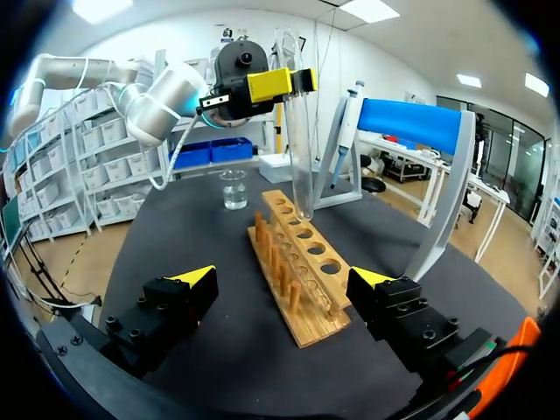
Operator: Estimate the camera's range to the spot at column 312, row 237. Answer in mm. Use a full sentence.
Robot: The z-distance from the camera to the spot at column 312, row 237 is 215mm.
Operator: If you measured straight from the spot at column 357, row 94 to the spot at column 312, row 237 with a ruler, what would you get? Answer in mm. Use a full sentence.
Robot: Going straight from the spot at column 357, row 94 to the spot at column 312, row 237 covers 280mm.
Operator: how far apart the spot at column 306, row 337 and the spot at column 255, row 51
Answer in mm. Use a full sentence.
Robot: The actual distance between the spot at column 306, row 337 and the spot at column 255, row 51 is close to 356mm.
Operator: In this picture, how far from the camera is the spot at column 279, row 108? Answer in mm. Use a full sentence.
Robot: The spot at column 279, row 108 is at a depth of 1632mm.
